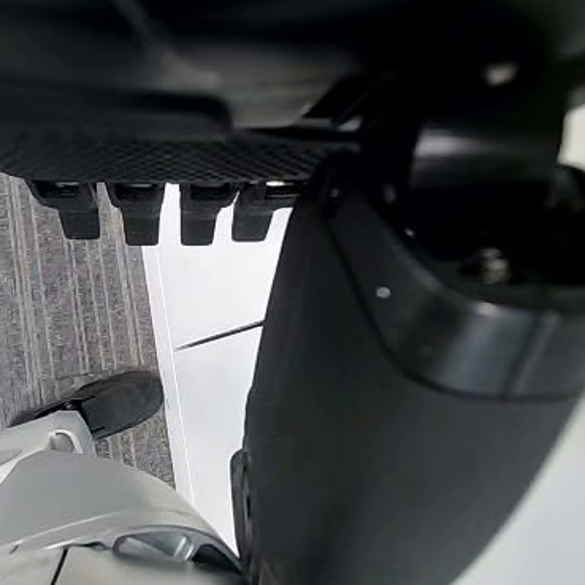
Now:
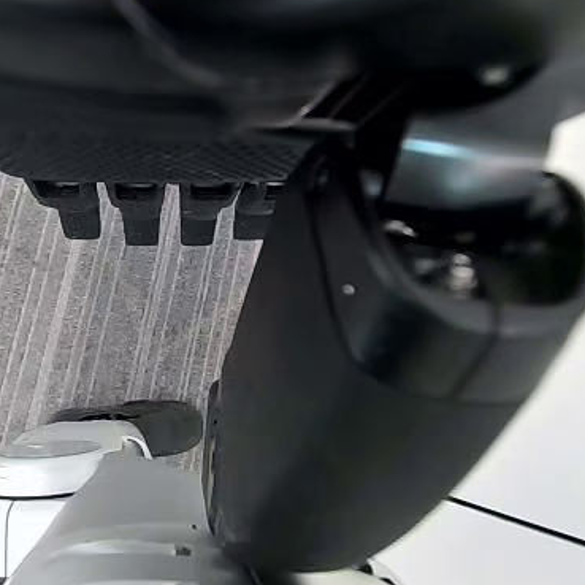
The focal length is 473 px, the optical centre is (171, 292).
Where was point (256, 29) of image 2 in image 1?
on the gripper
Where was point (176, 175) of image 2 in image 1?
on the gripper
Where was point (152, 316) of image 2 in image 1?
[26, 281]
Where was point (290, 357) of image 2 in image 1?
on the gripper
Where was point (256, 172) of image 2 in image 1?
on the gripper
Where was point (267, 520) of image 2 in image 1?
on the gripper
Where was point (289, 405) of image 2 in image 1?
on the gripper
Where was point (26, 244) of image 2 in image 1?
out of view
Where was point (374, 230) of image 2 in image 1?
on the gripper
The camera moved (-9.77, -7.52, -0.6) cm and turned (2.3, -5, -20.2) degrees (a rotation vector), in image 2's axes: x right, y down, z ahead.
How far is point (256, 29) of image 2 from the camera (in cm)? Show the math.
Same point in image 1: it moves with the camera, so can't triangulate
Depth ≈ 4.3 cm
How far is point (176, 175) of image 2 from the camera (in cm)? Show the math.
Same point in image 1: it moves with the camera, so can't triangulate
Depth ≈ 8.0 cm
